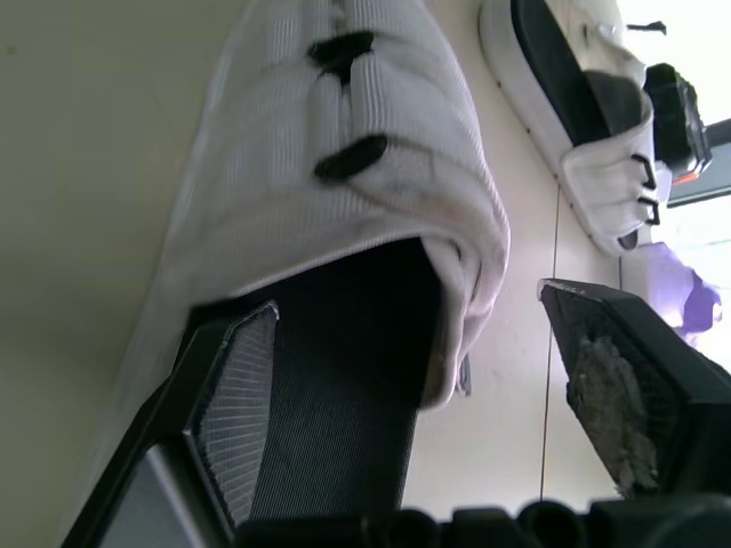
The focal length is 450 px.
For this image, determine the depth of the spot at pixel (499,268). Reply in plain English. The range from the camera to the spot at pixel (499,268) is 120 millimetres.
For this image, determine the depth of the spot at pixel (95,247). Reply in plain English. The range from the camera to the spot at pixel (95,247) is 109 millimetres.
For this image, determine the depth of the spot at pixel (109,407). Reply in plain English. The range from the camera to the spot at pixel (109,407) is 108 millimetres.
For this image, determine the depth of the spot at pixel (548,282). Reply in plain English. The range from the camera to the spot at pixel (548,282) is 102 millimetres.
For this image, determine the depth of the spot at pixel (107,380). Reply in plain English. The range from the camera to the spot at pixel (107,380) is 109 millimetres.
